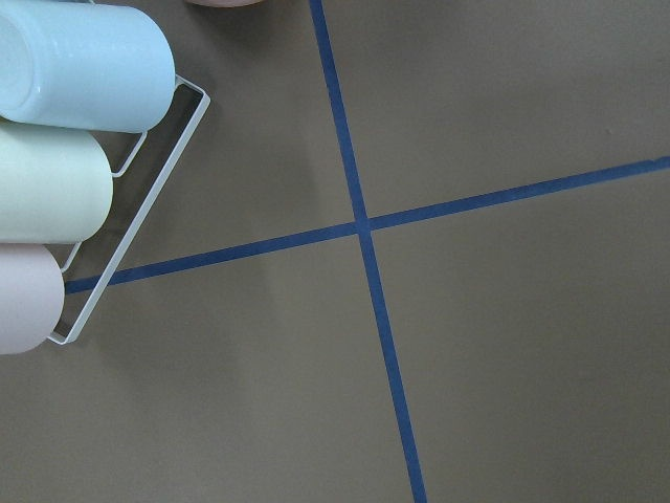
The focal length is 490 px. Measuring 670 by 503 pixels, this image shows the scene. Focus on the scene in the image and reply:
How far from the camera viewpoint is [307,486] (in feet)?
1.274

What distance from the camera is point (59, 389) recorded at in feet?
1.299

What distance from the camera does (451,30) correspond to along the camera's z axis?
39.3 cm

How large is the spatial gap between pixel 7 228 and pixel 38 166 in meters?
0.037

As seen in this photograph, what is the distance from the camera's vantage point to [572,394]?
1.257 ft

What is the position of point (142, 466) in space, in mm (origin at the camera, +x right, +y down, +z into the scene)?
(-156, 172, 393)

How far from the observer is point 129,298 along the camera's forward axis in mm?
396

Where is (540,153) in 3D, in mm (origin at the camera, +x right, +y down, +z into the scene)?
(164, -80, 389)

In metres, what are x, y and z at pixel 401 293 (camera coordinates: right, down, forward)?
(0.053, 0.032, 0.389)

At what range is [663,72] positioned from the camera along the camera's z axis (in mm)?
386

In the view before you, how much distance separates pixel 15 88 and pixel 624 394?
0.455 meters

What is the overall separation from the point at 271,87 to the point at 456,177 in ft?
0.547

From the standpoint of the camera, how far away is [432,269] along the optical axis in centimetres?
38.9

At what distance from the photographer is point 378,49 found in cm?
39.4

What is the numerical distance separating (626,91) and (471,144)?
130 millimetres

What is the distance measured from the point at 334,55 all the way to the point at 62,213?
0.238m

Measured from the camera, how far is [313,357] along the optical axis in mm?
390

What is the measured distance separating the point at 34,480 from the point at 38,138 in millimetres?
291
